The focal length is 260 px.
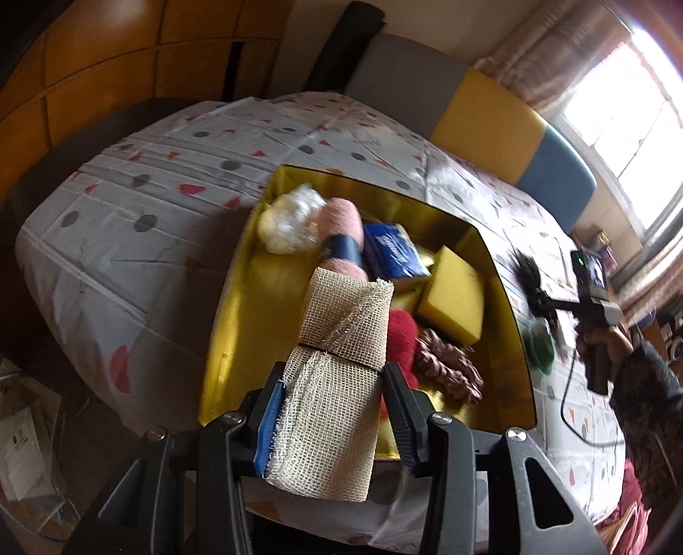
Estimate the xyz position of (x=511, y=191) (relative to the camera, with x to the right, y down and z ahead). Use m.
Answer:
(0.619, -0.374, 0.717)

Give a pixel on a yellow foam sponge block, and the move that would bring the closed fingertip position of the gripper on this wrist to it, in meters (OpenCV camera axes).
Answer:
(453, 295), offset (0.120, -0.037, 0.120)

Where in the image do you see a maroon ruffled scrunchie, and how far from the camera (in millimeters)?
(448, 367), 229 millimeters

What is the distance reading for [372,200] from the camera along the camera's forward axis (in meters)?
0.306

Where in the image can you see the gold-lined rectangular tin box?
(231, 308)

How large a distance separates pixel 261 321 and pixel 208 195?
183 millimetres

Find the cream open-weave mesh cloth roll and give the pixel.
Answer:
[337, 376]

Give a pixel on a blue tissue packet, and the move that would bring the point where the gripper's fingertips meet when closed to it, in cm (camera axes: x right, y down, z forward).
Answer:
(395, 252), offset (6.0, -8.0, 12.6)

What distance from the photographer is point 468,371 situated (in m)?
0.224

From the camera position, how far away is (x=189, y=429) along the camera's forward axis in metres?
0.150

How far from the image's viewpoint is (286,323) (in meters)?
0.217

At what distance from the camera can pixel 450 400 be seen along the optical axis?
0.723ft

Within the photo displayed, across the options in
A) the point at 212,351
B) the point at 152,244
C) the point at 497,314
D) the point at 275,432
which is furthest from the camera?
the point at 497,314

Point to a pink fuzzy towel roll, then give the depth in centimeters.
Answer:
[344, 231], 23.1 centimeters

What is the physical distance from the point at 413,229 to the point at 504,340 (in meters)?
0.186

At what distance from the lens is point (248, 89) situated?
0.883 m

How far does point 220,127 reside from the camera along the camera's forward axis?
1.256 feet

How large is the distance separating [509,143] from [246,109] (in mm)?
907

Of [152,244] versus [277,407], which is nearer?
[277,407]

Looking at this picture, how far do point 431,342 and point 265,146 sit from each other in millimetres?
385

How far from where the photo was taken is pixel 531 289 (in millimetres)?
392

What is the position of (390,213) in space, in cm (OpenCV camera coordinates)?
(7.1, -10.8, 32.0)

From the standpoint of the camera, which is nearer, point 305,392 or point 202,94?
point 305,392
